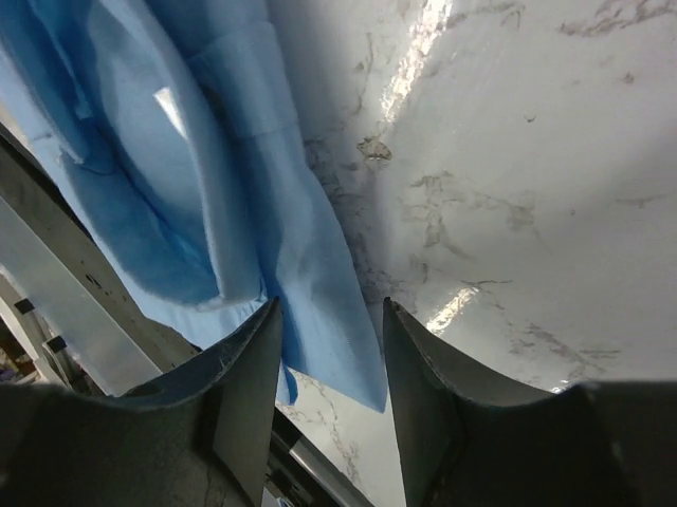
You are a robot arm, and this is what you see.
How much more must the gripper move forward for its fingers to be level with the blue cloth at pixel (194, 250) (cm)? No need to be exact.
5 cm

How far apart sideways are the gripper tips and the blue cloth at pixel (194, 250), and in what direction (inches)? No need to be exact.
left 3 in

